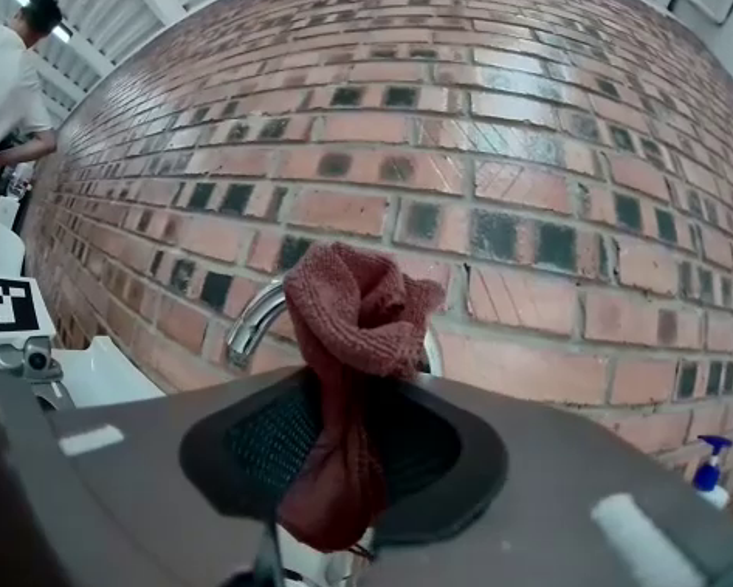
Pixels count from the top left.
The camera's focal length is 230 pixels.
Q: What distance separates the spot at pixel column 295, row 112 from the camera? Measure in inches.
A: 10.7 inches
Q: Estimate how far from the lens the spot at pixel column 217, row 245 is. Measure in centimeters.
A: 26.8 centimeters
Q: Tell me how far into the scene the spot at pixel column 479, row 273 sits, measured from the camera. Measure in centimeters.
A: 21.3 centimeters
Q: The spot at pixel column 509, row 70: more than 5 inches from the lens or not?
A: yes
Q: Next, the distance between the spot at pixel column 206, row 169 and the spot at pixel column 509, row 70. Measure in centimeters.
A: 50.1 centimeters
